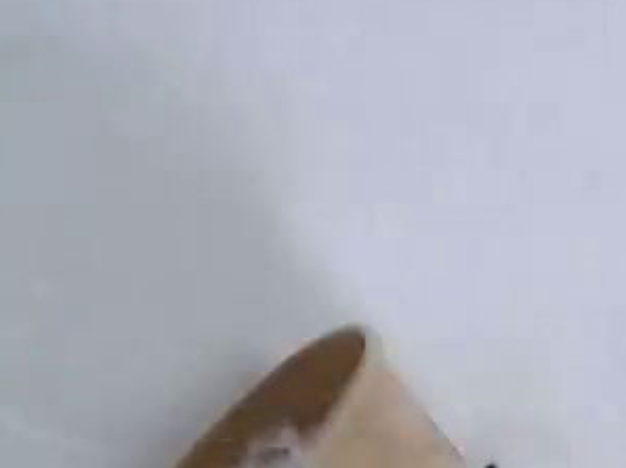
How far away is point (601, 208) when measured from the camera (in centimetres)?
20.6

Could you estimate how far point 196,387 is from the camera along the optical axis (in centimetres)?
22.2

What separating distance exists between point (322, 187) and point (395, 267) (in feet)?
0.080

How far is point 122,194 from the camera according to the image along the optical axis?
0.738ft

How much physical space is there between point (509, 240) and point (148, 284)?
8.4 cm

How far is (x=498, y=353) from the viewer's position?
209mm

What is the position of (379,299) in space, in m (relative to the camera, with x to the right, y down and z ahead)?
(0.015, 0.015, 0.214)

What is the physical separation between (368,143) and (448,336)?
0.154 ft

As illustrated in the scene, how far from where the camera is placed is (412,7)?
214mm

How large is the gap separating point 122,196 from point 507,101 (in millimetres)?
90

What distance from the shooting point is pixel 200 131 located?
22.2 centimetres

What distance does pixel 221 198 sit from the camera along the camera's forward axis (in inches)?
8.69

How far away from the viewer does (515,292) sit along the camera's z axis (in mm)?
209

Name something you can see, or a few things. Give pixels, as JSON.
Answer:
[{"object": "paper cup", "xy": [343, 403]}]

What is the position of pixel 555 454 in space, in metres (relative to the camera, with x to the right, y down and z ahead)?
(0.054, 0.049, 0.206)
